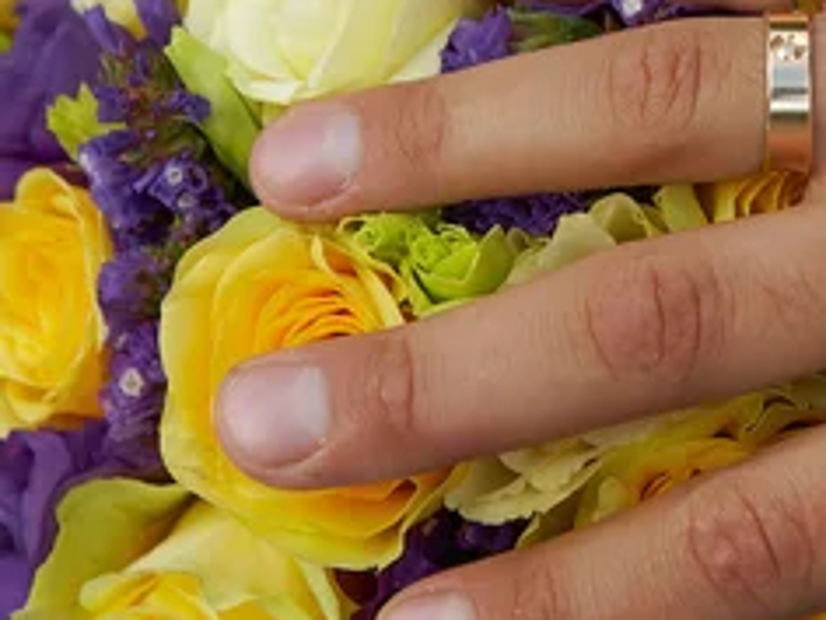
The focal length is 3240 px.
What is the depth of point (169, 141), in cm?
41.9
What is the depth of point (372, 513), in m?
0.396
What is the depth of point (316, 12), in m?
0.416
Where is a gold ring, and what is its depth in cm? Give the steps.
Location: (789, 92)
Opposite edges: (789, 12), (789, 169)
Size in pixels = 169 - 12 = 157 px
True size ≈ 2.0 cm
Depth = focal length · true size / size in pixels = 3240 · 2.0 / 157 = 41.3 cm
